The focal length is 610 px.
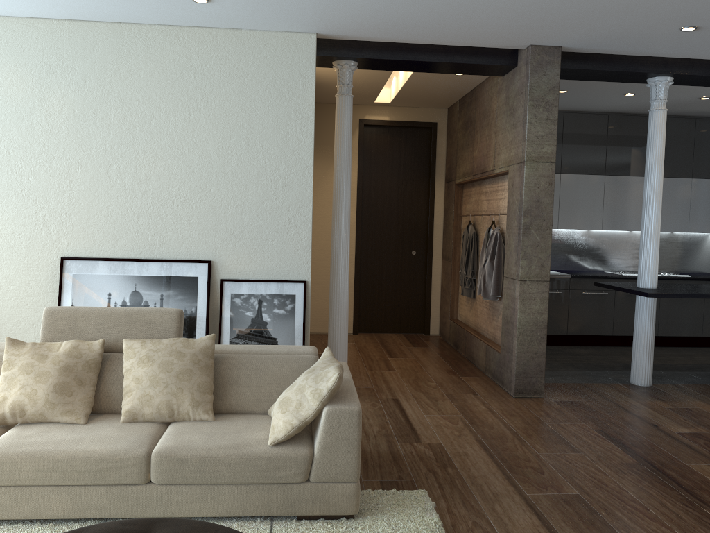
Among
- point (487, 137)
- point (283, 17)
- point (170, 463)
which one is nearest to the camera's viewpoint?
point (170, 463)

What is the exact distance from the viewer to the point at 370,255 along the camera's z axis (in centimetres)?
818

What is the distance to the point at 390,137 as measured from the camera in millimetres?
8085

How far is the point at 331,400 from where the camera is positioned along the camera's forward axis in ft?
10.1

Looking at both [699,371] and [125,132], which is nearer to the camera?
[125,132]

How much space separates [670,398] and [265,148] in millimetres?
4160

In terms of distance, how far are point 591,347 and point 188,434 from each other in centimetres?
599

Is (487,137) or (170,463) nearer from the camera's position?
(170,463)

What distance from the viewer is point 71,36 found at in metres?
4.82

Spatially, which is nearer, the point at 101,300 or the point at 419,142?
the point at 101,300

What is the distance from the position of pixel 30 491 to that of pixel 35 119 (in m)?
3.12

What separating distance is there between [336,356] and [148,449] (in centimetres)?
278

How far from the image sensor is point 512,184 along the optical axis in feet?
18.0

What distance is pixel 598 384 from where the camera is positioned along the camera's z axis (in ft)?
19.4

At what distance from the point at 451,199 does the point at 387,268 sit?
127cm

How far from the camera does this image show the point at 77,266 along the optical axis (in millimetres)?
4923

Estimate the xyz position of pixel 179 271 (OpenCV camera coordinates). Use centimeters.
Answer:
(-143, 4, 499)

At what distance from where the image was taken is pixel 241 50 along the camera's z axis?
4.93 meters

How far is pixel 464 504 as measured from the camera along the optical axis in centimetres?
327

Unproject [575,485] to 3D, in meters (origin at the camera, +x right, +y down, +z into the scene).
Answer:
(1.28, 1.27, 3.56)

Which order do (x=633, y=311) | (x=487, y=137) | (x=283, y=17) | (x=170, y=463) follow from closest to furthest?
(x=170, y=463), (x=283, y=17), (x=487, y=137), (x=633, y=311)

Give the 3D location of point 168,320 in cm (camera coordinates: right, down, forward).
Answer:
(-109, 31, 358)

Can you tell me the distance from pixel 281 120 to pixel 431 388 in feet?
8.82
